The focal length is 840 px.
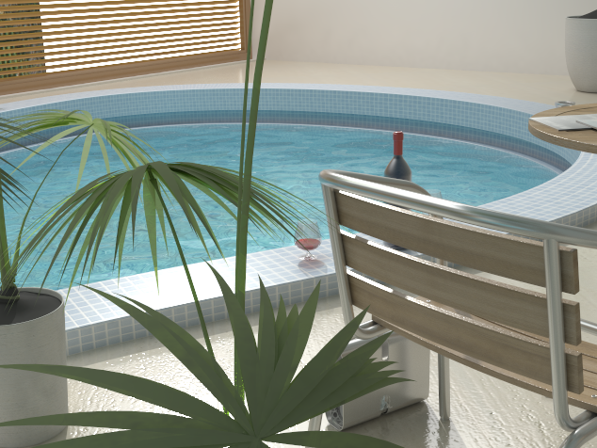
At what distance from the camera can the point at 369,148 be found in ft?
21.5

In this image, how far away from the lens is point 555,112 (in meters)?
2.14

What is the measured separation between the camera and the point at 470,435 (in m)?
2.03

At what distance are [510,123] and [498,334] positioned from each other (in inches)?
197

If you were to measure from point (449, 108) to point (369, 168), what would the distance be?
123 centimetres

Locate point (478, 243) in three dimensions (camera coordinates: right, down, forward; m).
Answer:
(0.29, 0.03, 1.36)

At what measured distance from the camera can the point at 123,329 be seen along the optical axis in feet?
8.41

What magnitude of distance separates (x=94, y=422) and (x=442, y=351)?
1.08m

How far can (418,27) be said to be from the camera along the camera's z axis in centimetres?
942

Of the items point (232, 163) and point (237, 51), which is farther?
point (237, 51)

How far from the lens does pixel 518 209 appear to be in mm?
3597

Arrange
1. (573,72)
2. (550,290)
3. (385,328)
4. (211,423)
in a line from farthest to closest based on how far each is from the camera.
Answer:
(573,72) > (385,328) > (550,290) > (211,423)

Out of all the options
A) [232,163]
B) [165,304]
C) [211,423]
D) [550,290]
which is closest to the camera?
[211,423]

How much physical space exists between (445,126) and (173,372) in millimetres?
4952

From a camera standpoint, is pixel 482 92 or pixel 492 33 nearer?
pixel 482 92

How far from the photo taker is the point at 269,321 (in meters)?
0.79

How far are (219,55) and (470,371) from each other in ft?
28.5

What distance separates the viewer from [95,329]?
8.25ft

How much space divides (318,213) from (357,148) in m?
1.85

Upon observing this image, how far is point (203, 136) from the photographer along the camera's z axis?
717 cm

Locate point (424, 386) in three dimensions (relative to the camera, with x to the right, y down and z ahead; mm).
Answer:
(321, 415, 2152)

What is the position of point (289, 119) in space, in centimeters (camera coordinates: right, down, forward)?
(-8, -97, 772)

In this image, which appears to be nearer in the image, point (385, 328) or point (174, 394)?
point (174, 394)
